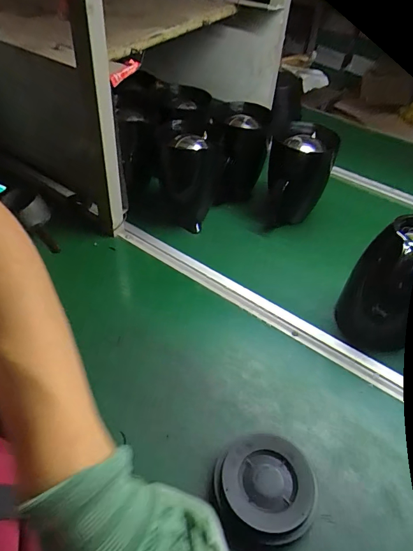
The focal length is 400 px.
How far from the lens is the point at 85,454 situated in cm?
20.9

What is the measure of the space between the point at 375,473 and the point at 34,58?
86.6 centimetres

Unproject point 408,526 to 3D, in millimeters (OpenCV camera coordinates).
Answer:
(236, 293, 465)

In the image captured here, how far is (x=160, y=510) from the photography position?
8.47 inches

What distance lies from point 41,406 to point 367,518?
1.419ft

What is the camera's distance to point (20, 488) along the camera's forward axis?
0.192 m

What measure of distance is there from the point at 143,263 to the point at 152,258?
2.1cm

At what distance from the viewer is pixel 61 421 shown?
0.697ft

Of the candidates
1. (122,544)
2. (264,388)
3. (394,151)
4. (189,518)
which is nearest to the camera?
(122,544)

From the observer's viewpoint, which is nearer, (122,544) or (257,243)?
(122,544)

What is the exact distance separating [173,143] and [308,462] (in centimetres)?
58.4

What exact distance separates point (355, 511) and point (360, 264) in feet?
1.171

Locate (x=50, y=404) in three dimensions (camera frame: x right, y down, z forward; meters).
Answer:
(-0.085, 0.070, 0.215)

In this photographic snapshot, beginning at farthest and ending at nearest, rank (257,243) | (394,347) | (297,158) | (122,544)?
(257,243)
(297,158)
(394,347)
(122,544)

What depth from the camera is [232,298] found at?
2.330 feet

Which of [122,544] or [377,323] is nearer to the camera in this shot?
[122,544]

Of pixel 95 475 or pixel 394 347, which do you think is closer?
pixel 95 475

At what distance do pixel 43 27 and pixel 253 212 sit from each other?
22.49 inches

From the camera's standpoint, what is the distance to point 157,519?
21.0cm

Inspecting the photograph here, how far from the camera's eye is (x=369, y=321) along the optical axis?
664 millimetres

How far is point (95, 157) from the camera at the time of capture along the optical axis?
786 millimetres

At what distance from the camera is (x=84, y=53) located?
611 mm

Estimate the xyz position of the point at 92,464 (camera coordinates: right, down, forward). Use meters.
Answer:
(-0.059, 0.098, 0.206)
